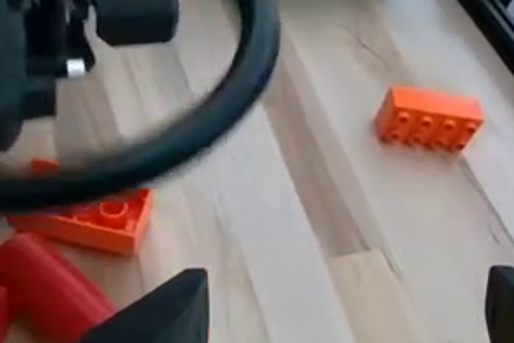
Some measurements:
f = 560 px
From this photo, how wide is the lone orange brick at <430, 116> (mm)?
Approximately 40 millimetres.
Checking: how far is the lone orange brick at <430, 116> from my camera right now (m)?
About 0.373 metres from the camera.
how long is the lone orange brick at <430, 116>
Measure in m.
My estimate is 0.068 metres.
